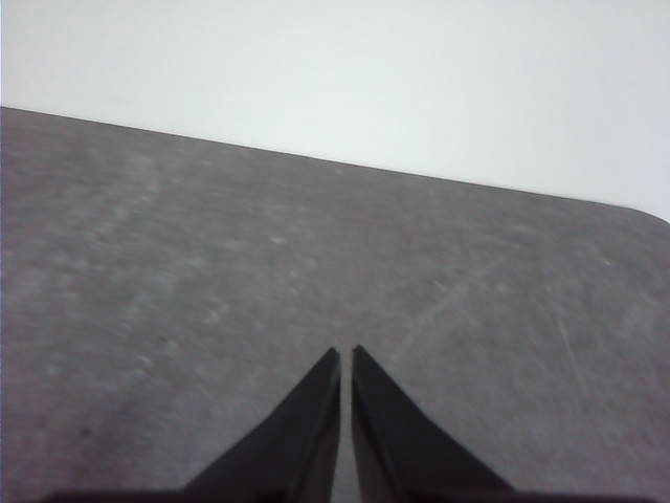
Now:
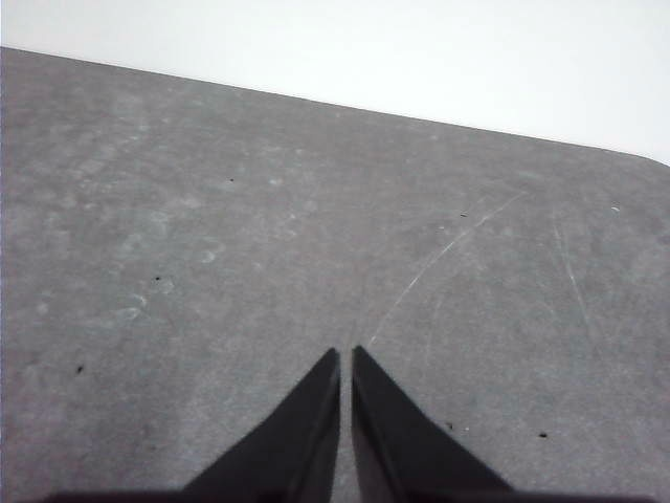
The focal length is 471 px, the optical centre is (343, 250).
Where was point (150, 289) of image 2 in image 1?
[155, 351]
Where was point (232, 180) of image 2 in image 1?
[237, 239]
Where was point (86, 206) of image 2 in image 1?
[97, 268]
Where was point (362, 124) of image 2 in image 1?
[362, 180]
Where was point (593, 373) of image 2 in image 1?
[583, 432]
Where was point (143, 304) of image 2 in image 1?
[149, 366]
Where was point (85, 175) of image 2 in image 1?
[97, 237]
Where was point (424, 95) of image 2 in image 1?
[421, 153]
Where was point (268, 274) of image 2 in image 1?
[268, 333]
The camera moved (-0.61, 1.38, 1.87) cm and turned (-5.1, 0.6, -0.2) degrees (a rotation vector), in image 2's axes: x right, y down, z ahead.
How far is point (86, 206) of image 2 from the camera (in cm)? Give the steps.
Same point in image 1: (97, 268)
Lens distortion: small
With the camera's turn undone = (97, 268) rotated by (5.1, -0.6, 0.2) degrees = (91, 225)
Disparity in y = 225 − 206 = 19 px
Pixels from centre = 225 − 250 = -25 px
Depth = (focal length × move down − pixels from centre × move ahead) / disparity = (471 × 1.38 − (-25) × 1.87) / 19 = (649.98 − (-46.75)) / 19 = 696.73 / 19 = 36.7 cm
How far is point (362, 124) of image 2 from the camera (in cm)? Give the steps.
Same point in image 1: (362, 180)
Lens distortion: small
With the camera's turn undone = (362, 180) rotated by (5.1, -0.6, 0.2) degrees = (358, 137)
Disparity in y = 137 − 124 = 13 px
Pixels from centre = 137 − 250 = -113 px
Depth = (focal length × move down − pixels from centre × move ahead) / disparity = (471 × 1.38 − (-113) × 1.87) / 13 = (649.98 − (-211.31)) / 13 = 861.29 / 13 = 66.3 cm
